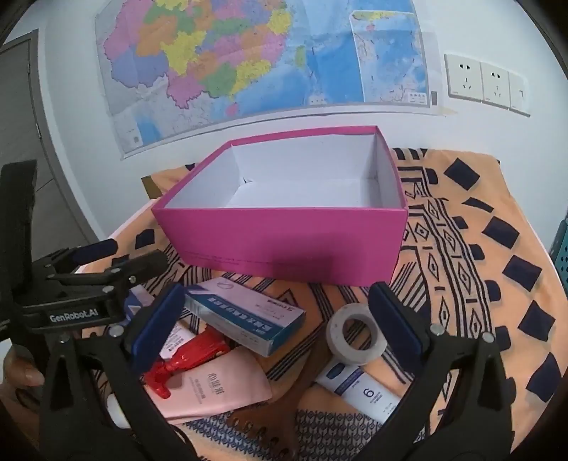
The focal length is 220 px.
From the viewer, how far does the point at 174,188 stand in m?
0.294

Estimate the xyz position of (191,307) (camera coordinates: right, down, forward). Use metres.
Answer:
(-0.084, 0.084, 0.194)

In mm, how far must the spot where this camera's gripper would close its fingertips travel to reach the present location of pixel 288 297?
113

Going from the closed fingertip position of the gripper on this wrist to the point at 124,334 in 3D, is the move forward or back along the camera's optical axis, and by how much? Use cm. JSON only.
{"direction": "back", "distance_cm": 7.1}

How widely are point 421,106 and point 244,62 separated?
356 millimetres

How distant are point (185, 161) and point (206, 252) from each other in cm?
39.2

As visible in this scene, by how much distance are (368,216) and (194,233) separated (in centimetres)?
19.2

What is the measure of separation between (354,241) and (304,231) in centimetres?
4.5

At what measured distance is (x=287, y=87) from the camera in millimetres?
364

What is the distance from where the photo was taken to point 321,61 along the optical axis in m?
0.313

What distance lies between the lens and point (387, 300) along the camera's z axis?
0.284 feet

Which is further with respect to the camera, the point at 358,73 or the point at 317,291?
the point at 358,73

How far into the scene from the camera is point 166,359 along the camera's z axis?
16.9 centimetres

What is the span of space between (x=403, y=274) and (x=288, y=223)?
0.149 m

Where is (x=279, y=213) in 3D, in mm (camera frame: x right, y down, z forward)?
(4, -8, 188)

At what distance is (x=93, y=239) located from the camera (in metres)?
1.086

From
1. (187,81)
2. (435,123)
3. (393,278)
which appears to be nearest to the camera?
(393,278)

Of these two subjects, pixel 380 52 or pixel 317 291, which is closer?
pixel 317 291

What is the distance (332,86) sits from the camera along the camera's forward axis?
33.7 cm

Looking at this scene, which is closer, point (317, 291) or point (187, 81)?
point (317, 291)

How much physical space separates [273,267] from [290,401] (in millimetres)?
145

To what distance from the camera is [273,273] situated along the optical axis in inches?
9.88

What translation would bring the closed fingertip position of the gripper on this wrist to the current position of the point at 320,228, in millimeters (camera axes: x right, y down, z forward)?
(38, -31, 56)

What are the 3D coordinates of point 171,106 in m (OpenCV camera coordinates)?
(-0.270, -0.302, 0.463)

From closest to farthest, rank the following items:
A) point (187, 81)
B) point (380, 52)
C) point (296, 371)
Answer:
point (296, 371)
point (380, 52)
point (187, 81)

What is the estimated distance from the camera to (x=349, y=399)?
0.121 metres

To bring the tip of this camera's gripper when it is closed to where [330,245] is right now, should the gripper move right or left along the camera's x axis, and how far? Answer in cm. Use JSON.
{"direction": "right", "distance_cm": 4.9}
